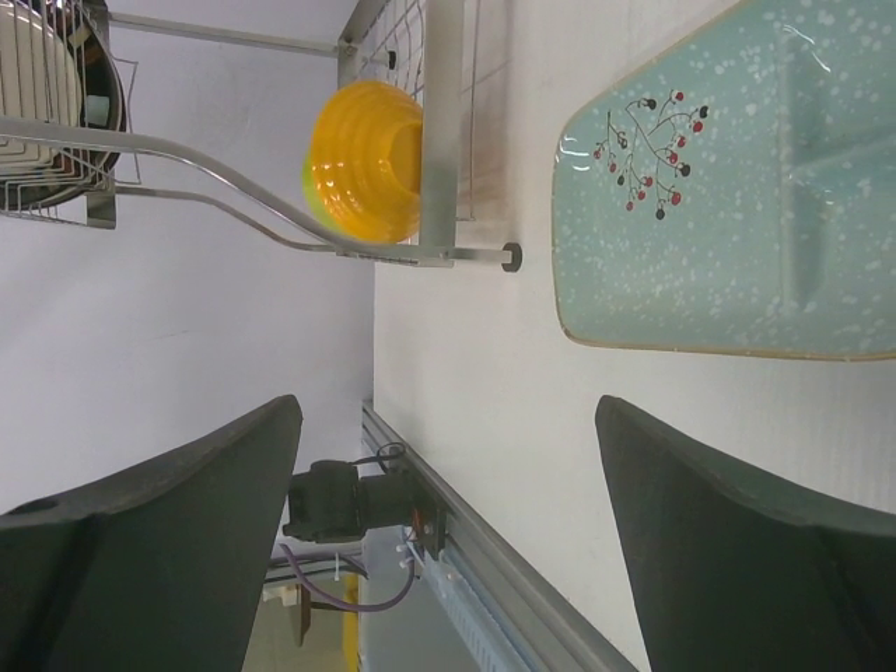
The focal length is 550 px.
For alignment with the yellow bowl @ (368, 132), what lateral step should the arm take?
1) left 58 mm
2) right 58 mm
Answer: 1) left 58 mm
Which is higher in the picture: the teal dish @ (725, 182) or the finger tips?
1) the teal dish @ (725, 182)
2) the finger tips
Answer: 1) the teal dish @ (725, 182)
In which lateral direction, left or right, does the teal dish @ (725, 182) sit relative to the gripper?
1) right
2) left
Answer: 1) right
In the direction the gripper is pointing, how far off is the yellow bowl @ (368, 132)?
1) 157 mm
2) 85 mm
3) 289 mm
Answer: 3) 289 mm
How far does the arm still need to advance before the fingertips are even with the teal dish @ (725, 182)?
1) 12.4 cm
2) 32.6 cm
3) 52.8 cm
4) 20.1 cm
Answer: 1) 12.4 cm
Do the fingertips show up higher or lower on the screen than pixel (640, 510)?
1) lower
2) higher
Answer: 2) higher
